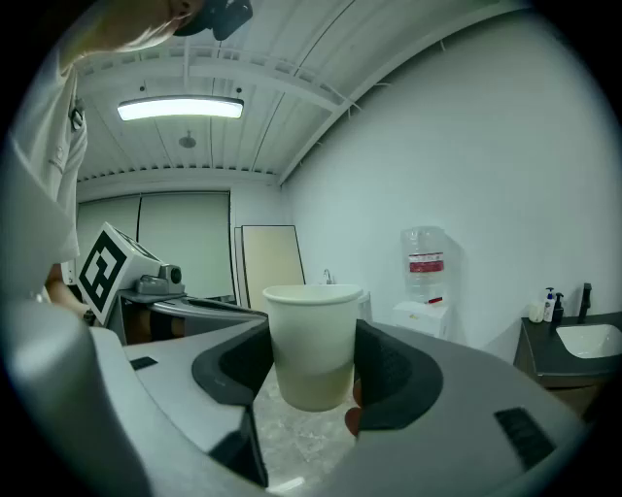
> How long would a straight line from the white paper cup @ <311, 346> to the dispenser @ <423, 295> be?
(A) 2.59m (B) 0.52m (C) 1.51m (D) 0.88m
(D)
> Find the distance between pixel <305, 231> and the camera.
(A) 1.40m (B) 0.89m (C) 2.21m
(C)
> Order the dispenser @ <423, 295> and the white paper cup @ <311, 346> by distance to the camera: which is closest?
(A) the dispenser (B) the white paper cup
(B)
